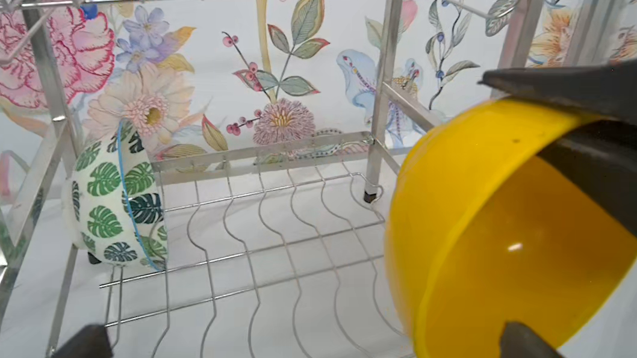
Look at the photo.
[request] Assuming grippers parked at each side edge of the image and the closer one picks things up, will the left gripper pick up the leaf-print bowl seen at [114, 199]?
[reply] yes
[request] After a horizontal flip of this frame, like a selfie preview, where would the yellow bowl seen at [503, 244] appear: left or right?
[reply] left
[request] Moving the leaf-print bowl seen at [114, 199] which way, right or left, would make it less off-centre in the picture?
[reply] right
